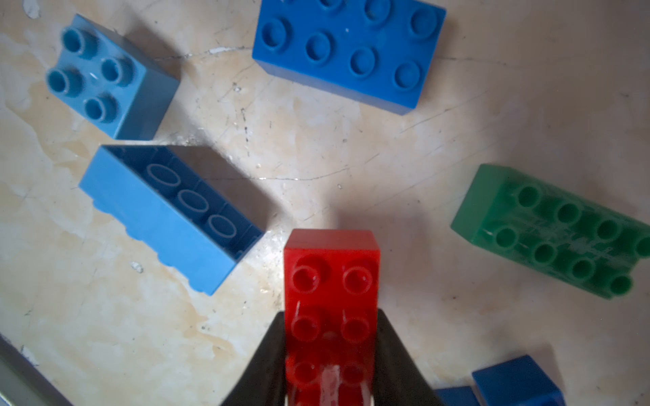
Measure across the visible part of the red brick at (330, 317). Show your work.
True size ≈ 3.2 cm
Edges: (284, 317), (376, 317)
Size in pixels = 376 - 284 = 92 px
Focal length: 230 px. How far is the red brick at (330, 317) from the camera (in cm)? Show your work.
Depth = focal length · true size / size in pixels = 230 · 3.2 / 92 = 8.0 cm
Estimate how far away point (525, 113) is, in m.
0.10
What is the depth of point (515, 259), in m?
0.09
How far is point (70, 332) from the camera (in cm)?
13.9
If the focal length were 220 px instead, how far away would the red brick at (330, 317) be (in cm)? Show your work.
Depth = focal length · true size / size in pixels = 220 · 3.2 / 92 = 7.7 cm
